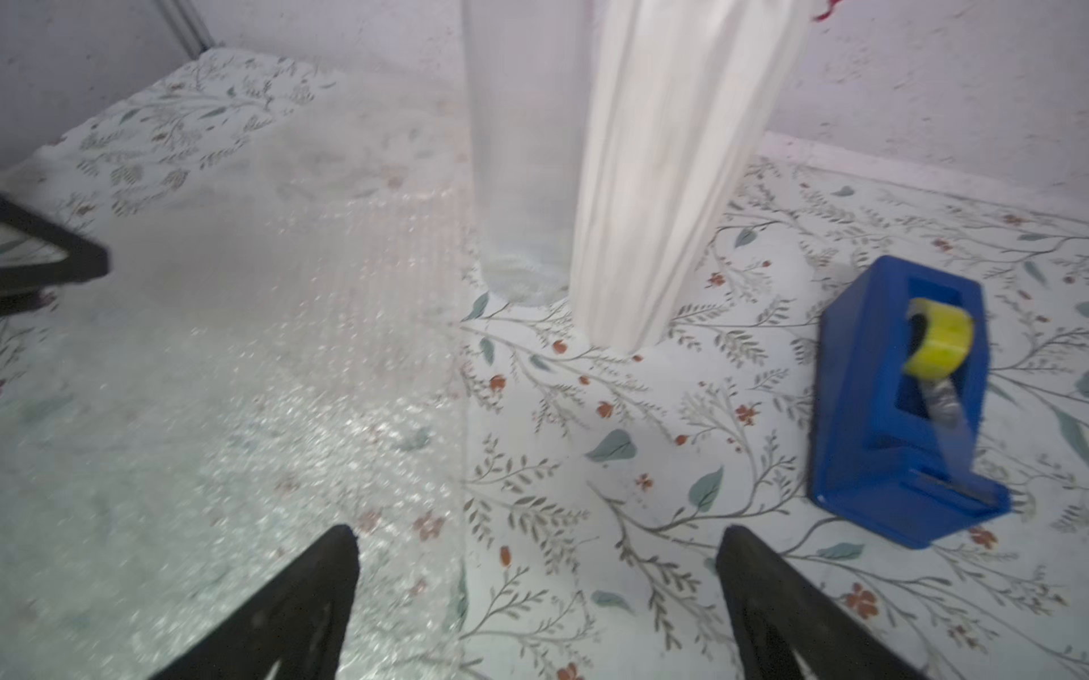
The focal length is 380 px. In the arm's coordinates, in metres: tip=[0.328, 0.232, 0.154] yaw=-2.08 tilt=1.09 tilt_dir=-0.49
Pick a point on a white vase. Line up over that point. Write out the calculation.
White vase: pixel (665, 176)
Spot straight below the gripper: (548, 592)
Gap right in the image ~ 0.052 m
Gap up in the image ~ 0.136 m
Image right, in the arm's axes = (cos(yaw), sin(yaw)) = (cos(-2.08), sin(-2.08)) = (-0.487, -0.873)
Image up, in the arm's axes = (-sin(yaw), cos(yaw)) = (0.873, -0.487)
Move = gap right * image right + gap up * image up = 0.052 * (-0.487, -0.873) + 0.136 * (0.873, -0.487) = (0.093, -0.112) m
Target = tip + move = (0.328, 0.232) + (0.093, -0.112) = (0.421, 0.120) m
Length of the move = sqrt(0.093**2 + (-0.112)**2) = 0.146 m
Lined up before the move (within 0.02 m)? 0.146 >= 0.02, so no
